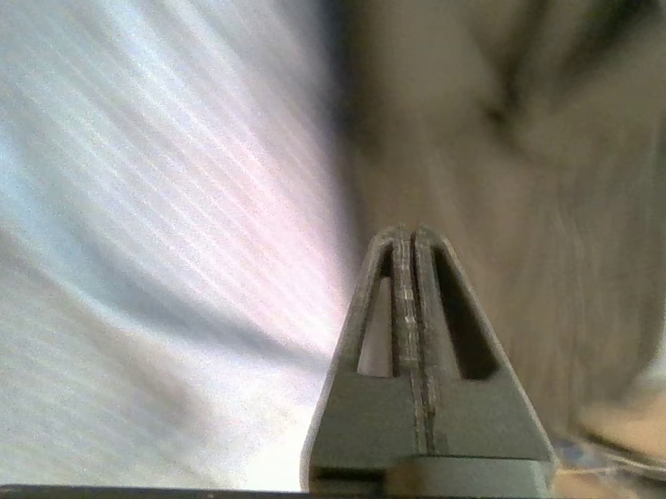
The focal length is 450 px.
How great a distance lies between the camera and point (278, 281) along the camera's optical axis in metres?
0.243

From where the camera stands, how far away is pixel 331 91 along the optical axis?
259mm

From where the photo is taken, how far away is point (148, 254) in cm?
21.5

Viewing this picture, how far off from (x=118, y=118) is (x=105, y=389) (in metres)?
0.122

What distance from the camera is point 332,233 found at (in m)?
0.263

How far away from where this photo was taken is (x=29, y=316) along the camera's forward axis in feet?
0.662

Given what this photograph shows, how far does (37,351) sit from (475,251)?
0.809 feet

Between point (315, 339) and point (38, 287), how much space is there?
13.1cm

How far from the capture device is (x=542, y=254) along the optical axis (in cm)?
32.2

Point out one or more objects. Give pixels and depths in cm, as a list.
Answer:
- garment [551, 173]: 31.2 cm

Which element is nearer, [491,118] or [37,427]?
[37,427]

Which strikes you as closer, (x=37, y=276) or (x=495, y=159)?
(x=37, y=276)

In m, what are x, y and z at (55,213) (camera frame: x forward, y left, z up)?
(0.202, 0.118, 0.015)

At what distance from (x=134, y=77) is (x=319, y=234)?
11.7 centimetres

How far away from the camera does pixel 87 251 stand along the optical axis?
0.675 ft

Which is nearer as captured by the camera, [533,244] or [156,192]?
[156,192]

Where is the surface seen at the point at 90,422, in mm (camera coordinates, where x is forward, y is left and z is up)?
(211, 109, -78)

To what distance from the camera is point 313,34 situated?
250mm
